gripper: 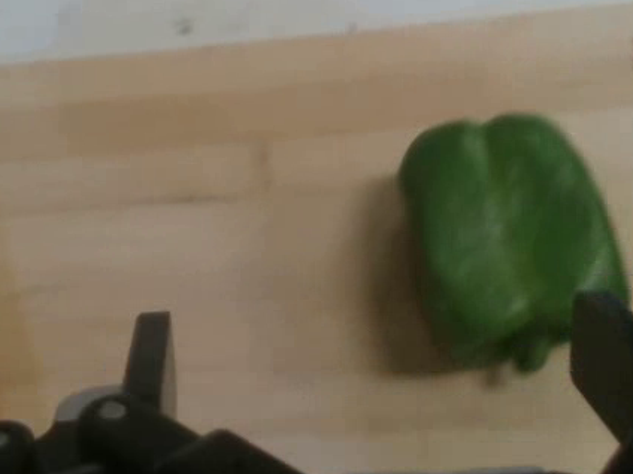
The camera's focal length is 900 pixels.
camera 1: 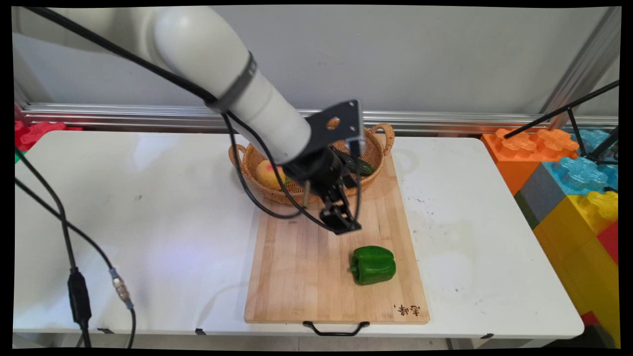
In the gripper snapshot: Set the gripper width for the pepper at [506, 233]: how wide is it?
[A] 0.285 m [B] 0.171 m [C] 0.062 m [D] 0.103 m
C
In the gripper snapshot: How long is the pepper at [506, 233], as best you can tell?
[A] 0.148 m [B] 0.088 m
B
